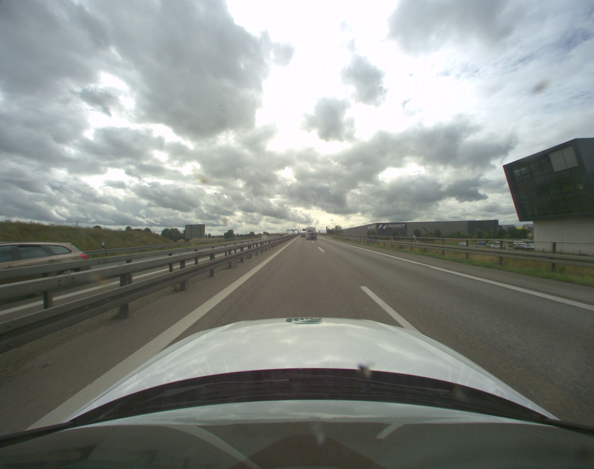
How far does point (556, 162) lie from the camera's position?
5028 centimetres

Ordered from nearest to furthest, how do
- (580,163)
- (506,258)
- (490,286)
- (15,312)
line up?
(15,312) < (490,286) < (506,258) < (580,163)

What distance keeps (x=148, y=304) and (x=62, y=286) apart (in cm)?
206

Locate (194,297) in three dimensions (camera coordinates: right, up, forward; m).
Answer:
(-2.57, -1.54, 5.38)

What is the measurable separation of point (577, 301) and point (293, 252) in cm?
1462

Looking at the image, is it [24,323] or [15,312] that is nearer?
[24,323]

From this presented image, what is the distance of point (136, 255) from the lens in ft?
21.4

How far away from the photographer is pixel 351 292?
5691 millimetres

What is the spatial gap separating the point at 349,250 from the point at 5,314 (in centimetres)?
1701

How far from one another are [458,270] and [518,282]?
2.24 m

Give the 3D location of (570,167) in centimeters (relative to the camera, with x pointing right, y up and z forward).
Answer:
(5803, 1410, 4799)

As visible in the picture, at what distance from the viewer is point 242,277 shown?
7867 mm

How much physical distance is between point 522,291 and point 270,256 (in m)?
12.3

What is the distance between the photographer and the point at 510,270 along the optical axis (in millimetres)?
8583

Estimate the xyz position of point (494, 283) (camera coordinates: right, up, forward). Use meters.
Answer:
(5.58, -1.43, 6.42)

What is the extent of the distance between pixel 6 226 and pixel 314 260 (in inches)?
1381

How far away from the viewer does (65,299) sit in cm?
553

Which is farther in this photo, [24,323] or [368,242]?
[368,242]

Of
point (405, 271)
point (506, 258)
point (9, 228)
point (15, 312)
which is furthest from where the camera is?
point (9, 228)

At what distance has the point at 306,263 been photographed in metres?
11.1

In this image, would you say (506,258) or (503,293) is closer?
(503,293)

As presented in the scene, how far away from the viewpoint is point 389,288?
19.9ft

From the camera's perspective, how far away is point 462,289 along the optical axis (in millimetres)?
5794
